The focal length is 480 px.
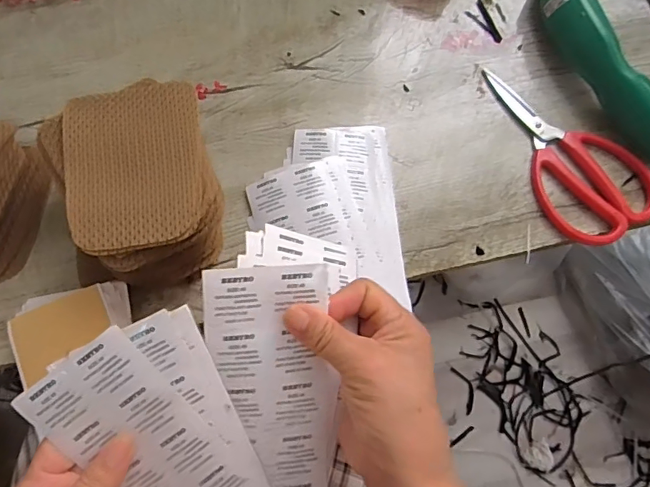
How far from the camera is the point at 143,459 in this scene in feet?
0.947

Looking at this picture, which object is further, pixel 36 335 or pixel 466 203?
pixel 466 203

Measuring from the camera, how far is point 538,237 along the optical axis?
0.428 meters

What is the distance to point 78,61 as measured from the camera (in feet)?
1.472

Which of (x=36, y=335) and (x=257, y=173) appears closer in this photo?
(x=36, y=335)

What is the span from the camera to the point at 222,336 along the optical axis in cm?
28.3

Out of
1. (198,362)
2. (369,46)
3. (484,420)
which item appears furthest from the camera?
(484,420)

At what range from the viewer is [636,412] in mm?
927

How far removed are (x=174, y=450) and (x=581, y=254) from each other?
2.826 feet

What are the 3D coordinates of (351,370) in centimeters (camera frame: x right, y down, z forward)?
(1.4, 6.9, 27.4)

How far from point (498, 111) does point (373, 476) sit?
1.114 ft

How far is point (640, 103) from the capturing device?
429 mm

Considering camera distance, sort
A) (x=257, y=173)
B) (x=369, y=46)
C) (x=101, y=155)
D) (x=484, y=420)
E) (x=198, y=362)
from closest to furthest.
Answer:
(x=198, y=362)
(x=101, y=155)
(x=257, y=173)
(x=369, y=46)
(x=484, y=420)

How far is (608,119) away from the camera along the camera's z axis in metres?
0.456

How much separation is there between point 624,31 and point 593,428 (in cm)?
69.3

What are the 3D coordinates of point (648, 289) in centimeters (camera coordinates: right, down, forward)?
(50.3, 6.8, 80.9)

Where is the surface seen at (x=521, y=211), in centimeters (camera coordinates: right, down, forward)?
(16.9, -2.9, 43.4)

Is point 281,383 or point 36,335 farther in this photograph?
point 36,335

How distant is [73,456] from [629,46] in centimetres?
59.2

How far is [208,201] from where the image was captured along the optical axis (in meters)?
0.320

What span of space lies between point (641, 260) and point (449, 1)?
0.553m

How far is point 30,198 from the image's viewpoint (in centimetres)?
39.1

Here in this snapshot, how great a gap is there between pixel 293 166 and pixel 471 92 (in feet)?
0.629
